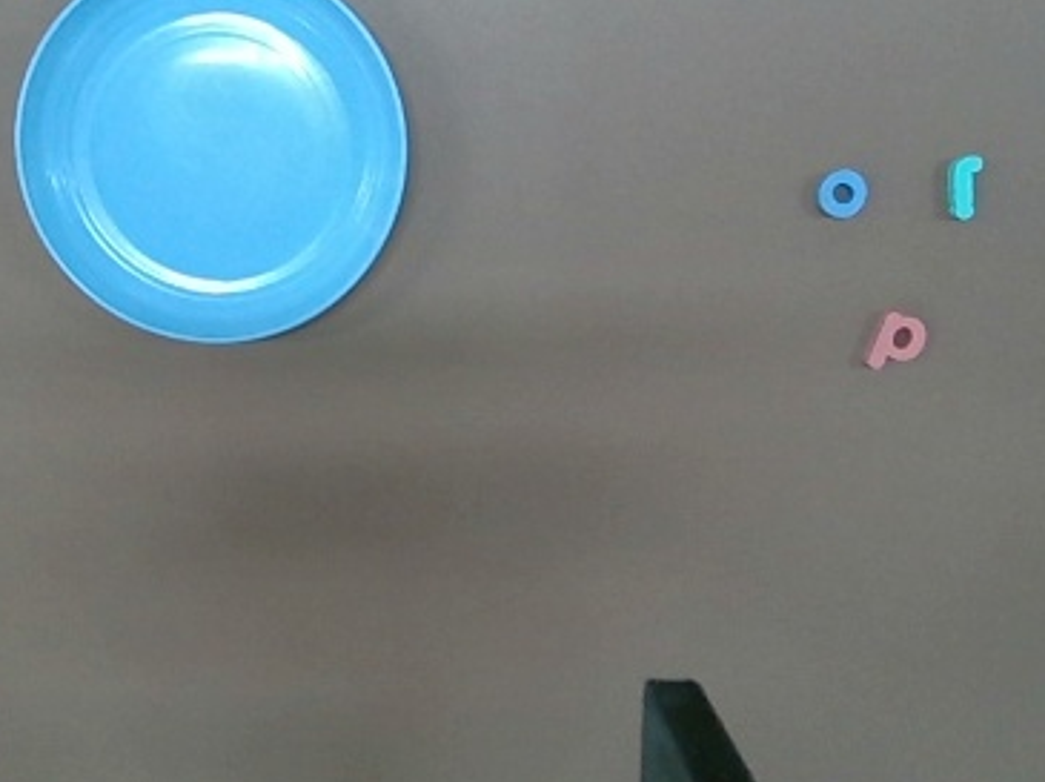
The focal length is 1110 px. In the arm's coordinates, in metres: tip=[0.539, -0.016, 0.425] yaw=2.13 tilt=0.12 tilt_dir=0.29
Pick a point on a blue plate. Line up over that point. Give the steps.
Blue plate: at (213, 121)
Where the gripper would land: (396, 234)
Error right in the picture ~ -0.094 m
Error up in the picture ~ 0.060 m
Picture right, in the arm's axes = (cos(yaw), sin(yaw)) = (cos(2.13), sin(2.13)) = (-0.531, 0.848)
Picture up, in the arm's axes = (-sin(yaw), cos(yaw)) = (-0.848, -0.531)
Move = error right * picture right + error up * picture up = -0.094 * (-0.531, 0.848) + 0.060 * (-0.848, -0.531) = (-0.001, -0.112) m
Target = tip + move = (0.539, -0.016) + (-0.001, -0.112) = (0.538, -0.128) m
Length of the move = sqrt((-0.001)**2 + (-0.112)**2) = 0.112 m
Lined up already (within 0.02 m)? 0.112 >= 0.02, so no
